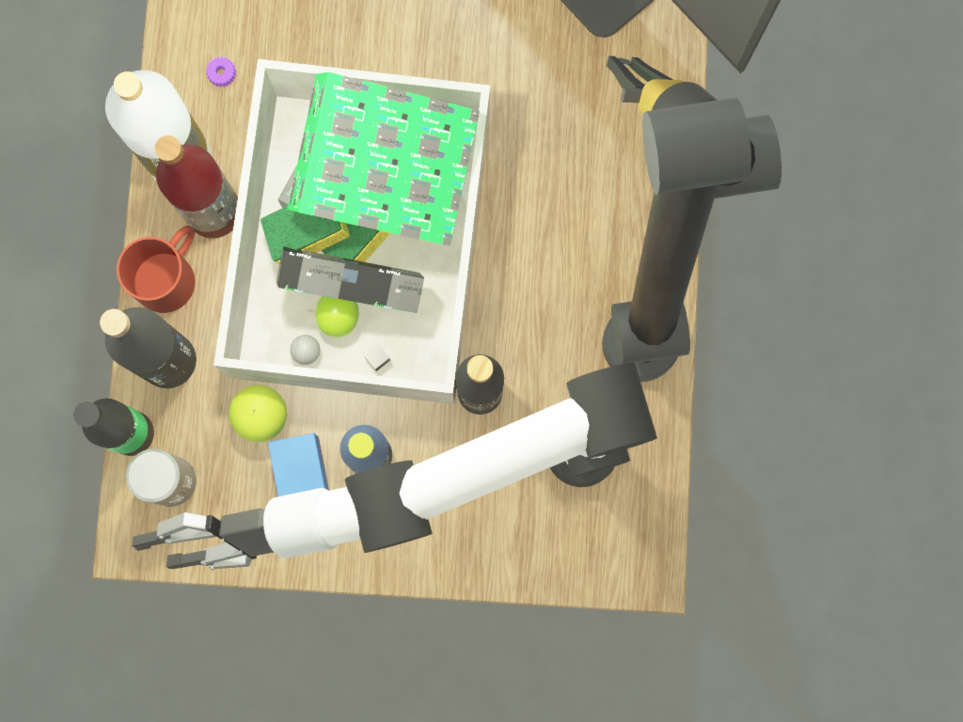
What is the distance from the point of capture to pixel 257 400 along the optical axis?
1.939m

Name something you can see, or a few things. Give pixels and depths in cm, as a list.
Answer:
- sponge (300, 232): 193.0 cm
- cube (377, 357): 198.7 cm

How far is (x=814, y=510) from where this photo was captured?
8.998 ft

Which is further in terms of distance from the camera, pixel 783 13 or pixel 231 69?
pixel 783 13

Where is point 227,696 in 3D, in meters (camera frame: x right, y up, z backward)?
(-0.452, -0.595, -2.696)

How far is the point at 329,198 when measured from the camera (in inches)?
72.78

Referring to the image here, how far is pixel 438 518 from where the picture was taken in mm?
1985

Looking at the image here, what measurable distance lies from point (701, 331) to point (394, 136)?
107.7cm

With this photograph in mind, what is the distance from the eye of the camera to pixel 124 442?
1.879 meters

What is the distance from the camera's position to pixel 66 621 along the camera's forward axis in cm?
271.4

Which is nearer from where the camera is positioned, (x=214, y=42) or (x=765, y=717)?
(x=214, y=42)

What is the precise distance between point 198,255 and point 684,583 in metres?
0.776

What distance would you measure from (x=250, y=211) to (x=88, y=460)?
0.967 meters

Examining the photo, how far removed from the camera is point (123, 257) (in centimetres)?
194.7

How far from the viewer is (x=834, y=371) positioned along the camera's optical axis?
2.779 metres

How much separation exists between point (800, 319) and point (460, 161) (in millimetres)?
1096

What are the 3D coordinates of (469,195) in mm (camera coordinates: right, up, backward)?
(-15, 210, -1923)

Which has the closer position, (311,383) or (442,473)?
(442,473)
